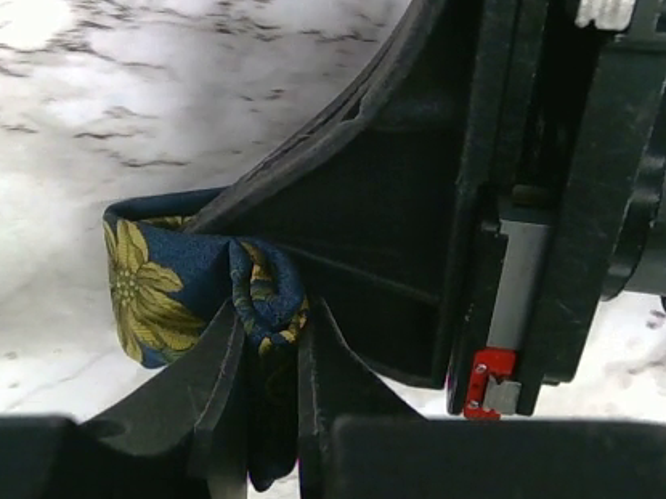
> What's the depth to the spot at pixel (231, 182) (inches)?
7.1
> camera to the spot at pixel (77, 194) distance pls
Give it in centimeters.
16.4
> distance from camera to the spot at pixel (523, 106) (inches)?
4.1
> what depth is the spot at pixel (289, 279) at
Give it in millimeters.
136
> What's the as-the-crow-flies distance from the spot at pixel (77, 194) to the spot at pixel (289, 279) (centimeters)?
6.8
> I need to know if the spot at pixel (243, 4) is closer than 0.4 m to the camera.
Yes.
